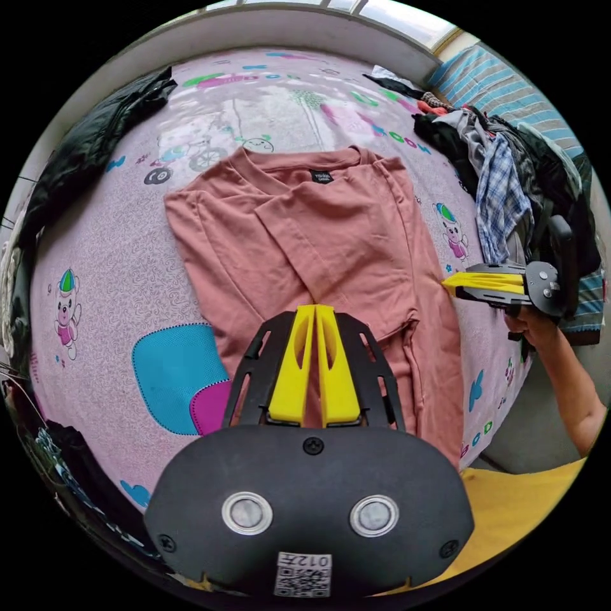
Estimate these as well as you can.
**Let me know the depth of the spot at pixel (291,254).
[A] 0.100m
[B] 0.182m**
[B]

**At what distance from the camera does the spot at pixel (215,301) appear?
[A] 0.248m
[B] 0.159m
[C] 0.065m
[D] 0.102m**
[B]

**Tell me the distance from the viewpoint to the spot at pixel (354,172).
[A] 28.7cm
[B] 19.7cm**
[B]

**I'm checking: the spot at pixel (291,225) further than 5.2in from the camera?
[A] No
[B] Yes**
[B]

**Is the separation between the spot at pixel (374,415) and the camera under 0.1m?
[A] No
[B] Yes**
[B]

